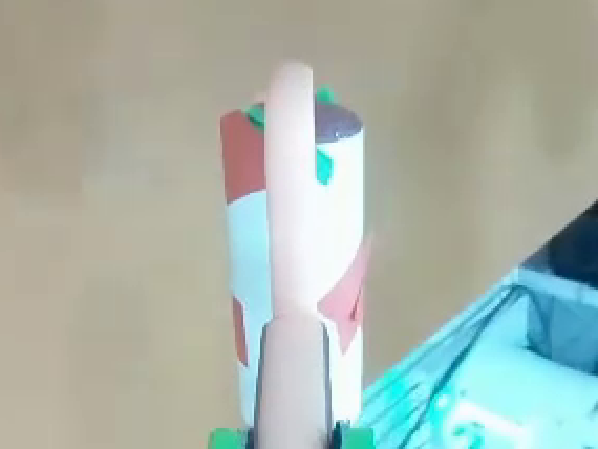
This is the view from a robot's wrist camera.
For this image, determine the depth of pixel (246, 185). 19.8 centimetres
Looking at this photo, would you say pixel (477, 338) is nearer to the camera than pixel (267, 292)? No
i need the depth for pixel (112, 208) 36.7 centimetres
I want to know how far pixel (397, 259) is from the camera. 56.3 centimetres
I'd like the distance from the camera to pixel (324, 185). 18.8 centimetres
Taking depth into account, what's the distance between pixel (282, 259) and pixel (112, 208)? 20.4 centimetres
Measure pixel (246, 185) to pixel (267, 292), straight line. 2.9 centimetres
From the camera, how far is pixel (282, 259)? 18.5 centimetres
